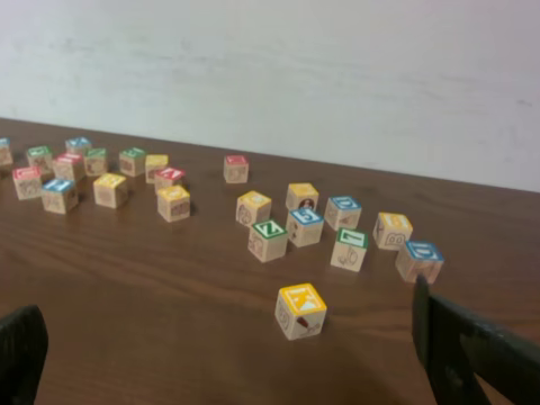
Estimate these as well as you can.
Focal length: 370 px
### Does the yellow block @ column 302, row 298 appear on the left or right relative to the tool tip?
That's right.

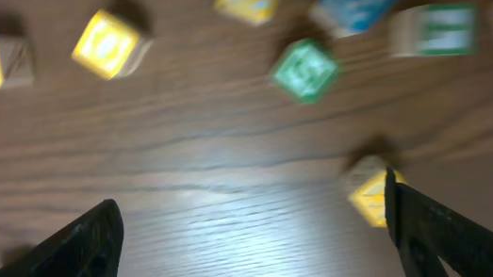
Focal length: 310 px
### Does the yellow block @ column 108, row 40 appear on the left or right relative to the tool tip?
That's left.

